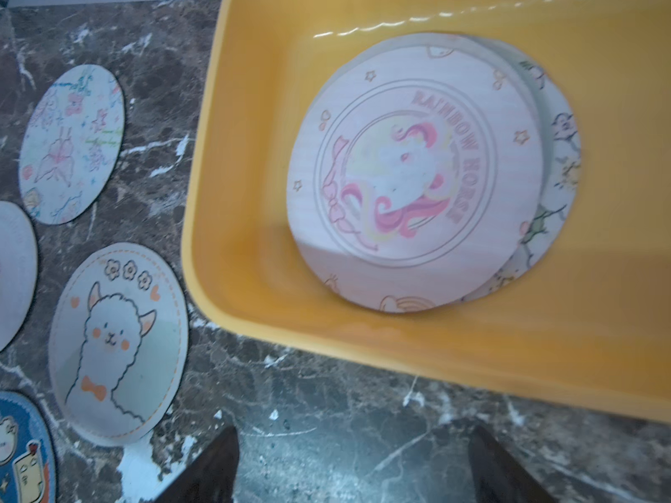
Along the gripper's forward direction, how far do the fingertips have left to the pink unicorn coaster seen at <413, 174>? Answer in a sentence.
The gripper's remaining advance to be level with the pink unicorn coaster seen at <413, 174> is 13.6 centimetres.
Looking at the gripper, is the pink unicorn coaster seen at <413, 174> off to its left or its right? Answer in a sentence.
To reach the pink unicorn coaster seen at <413, 174>, the hand has to go right.
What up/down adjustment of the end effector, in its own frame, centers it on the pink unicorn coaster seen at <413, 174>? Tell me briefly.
Shift 4.5 centimetres up.
